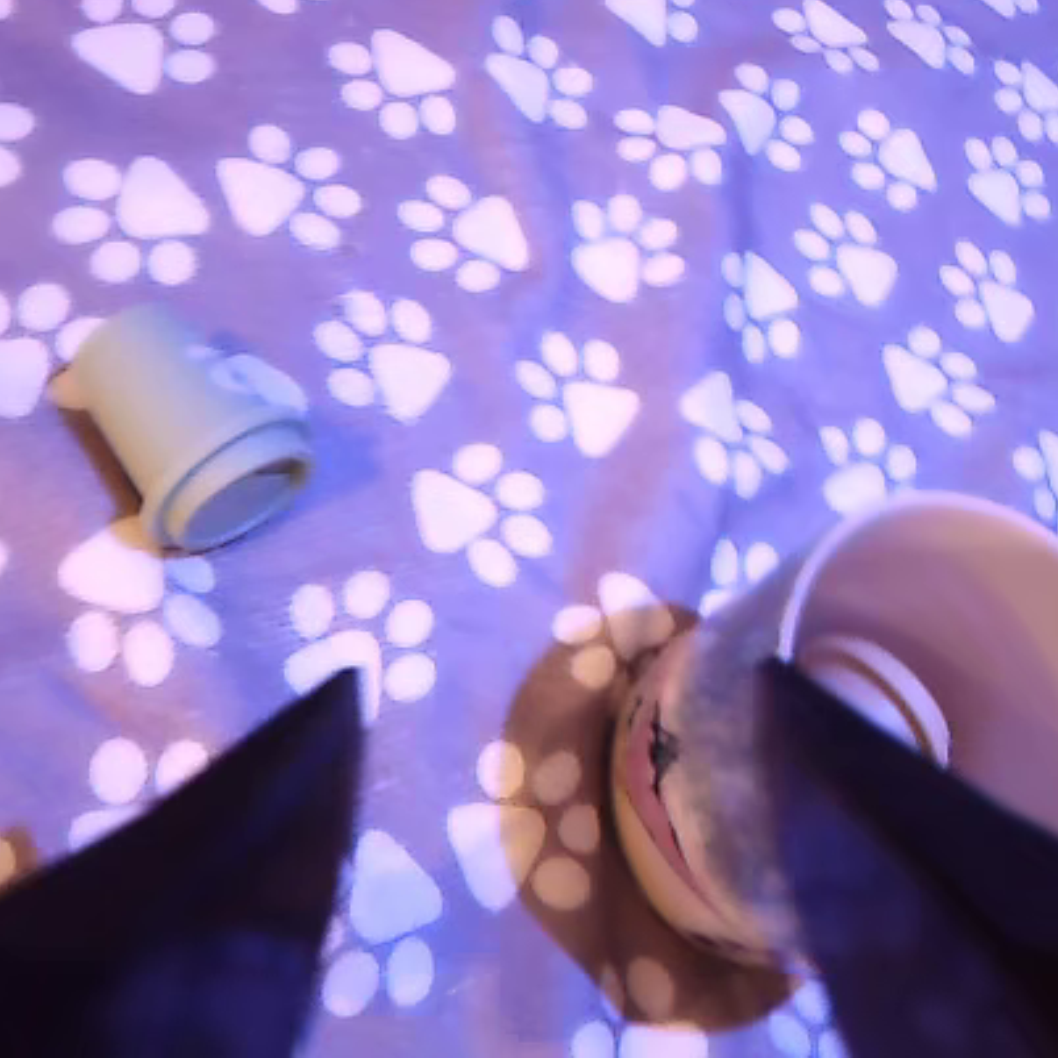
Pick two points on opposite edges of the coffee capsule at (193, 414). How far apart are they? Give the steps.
Real size ≈ 5.1 cm
Opposite edges: (139, 305), (250, 527)
Size in pixels = sqrt((250 - 139)^2 + (527 - 305)^2) = 248 px
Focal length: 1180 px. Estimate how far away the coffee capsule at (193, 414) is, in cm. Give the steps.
Distance from the camera = focal length * real size / size in pixels = 1180 * 5.1 / 248 = 24.3 cm
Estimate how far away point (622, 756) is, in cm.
24.2
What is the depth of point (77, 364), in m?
0.236
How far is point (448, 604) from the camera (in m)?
0.254
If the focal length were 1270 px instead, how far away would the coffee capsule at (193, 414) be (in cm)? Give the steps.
Distance from the camera = focal length * real size / size in pixels = 1270 * 5.1 / 248 = 26.1 cm
